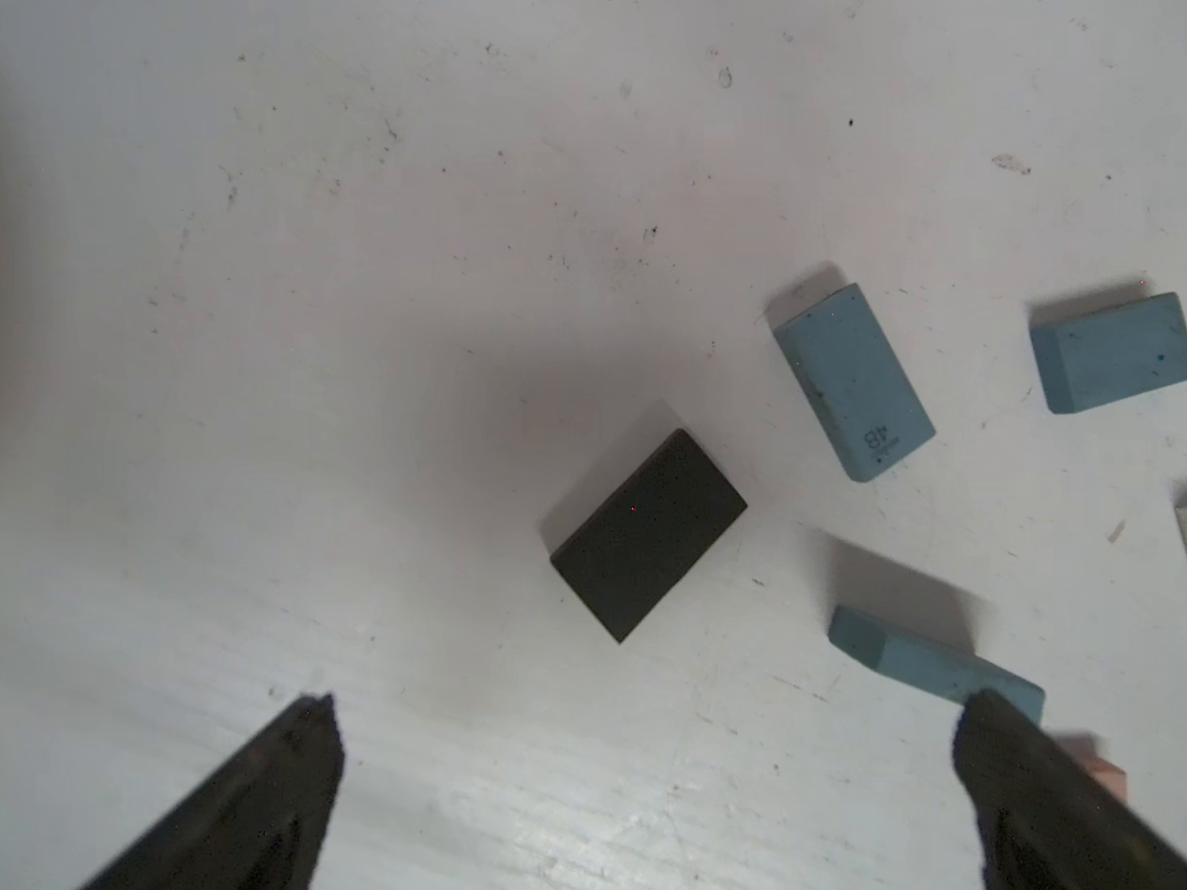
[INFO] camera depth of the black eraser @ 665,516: 15.7 centimetres
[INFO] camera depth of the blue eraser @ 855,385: 16.8 centimetres
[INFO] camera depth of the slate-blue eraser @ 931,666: 14.8 centimetres
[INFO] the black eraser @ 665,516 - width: 2.6 centimetres
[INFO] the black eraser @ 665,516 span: 4.4 centimetres
